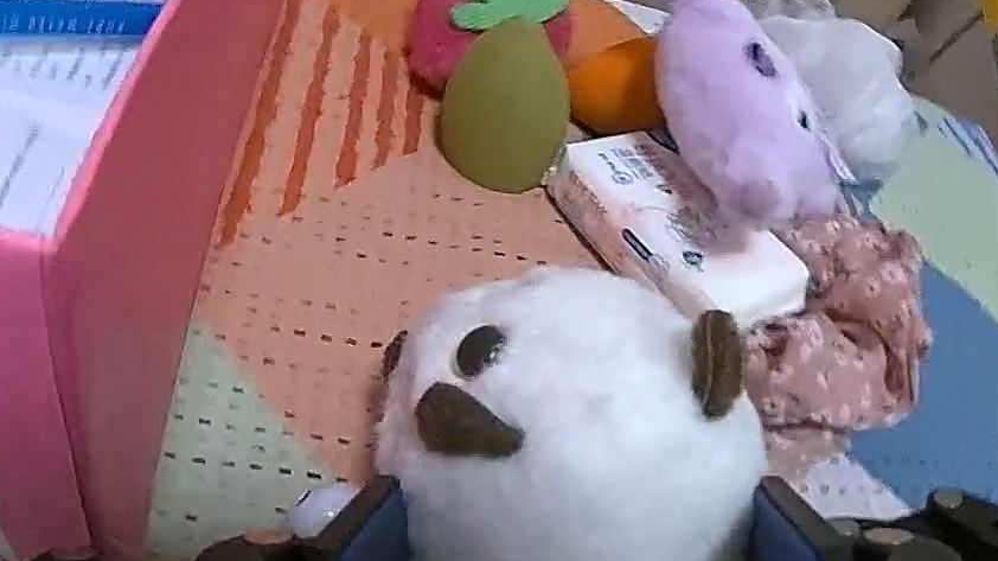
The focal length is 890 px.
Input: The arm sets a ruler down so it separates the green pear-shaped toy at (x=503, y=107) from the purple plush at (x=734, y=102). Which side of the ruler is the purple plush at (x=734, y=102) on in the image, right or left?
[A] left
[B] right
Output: [B]
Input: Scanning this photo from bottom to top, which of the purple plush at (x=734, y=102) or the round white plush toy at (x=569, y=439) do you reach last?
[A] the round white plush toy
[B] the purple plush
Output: [B]
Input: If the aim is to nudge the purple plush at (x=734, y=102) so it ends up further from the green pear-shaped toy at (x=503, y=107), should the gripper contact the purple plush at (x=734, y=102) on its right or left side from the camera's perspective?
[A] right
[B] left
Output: [B]
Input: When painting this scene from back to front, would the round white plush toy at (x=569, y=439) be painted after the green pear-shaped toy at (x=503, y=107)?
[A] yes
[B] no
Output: [A]
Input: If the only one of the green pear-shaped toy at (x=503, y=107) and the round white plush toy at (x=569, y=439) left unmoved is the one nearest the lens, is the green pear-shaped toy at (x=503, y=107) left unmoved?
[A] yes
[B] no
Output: [B]
